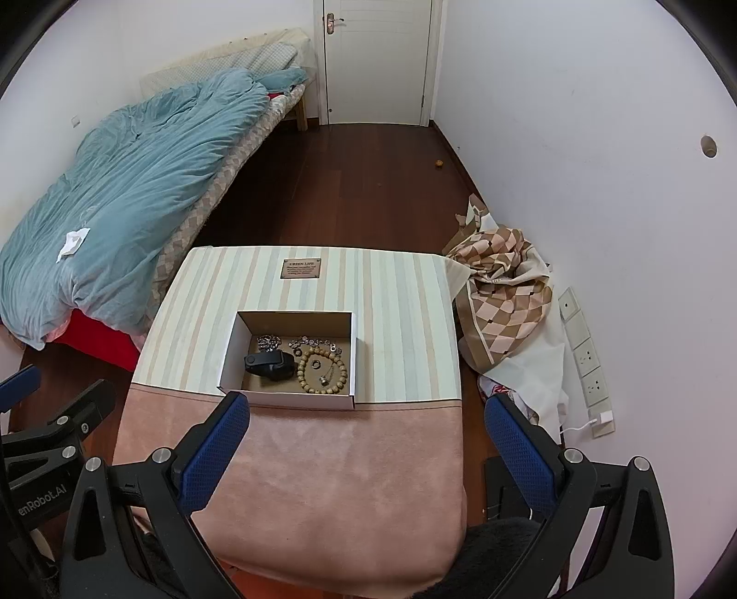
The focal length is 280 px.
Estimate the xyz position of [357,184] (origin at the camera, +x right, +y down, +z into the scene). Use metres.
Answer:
(-0.051, -0.713, 1.464)

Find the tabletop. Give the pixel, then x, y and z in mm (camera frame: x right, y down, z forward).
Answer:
(323, 286), at (-77, -48, 504)

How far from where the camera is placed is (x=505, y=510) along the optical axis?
0.603 metres

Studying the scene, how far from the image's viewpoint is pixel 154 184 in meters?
0.514

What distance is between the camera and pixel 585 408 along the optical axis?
586 mm

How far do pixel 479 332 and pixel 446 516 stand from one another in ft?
1.808

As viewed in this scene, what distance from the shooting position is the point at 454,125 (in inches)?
60.45

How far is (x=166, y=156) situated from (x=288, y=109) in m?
1.013

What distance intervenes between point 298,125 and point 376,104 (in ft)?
2.208

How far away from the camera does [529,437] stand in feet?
0.249

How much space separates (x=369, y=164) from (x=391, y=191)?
1.103 ft

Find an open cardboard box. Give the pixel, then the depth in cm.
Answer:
[299, 400], 34.4 cm

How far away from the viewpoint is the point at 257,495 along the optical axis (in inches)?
12.21

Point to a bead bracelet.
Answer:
(323, 371)

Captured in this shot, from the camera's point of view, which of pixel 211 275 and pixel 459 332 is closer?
pixel 211 275

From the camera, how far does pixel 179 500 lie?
0.174 ft

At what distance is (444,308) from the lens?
1.585 ft

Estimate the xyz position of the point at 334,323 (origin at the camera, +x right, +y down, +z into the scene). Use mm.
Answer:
(-47, 15, 410)

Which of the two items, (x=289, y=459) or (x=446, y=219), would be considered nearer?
(x=289, y=459)

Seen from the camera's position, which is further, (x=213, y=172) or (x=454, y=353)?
(x=213, y=172)
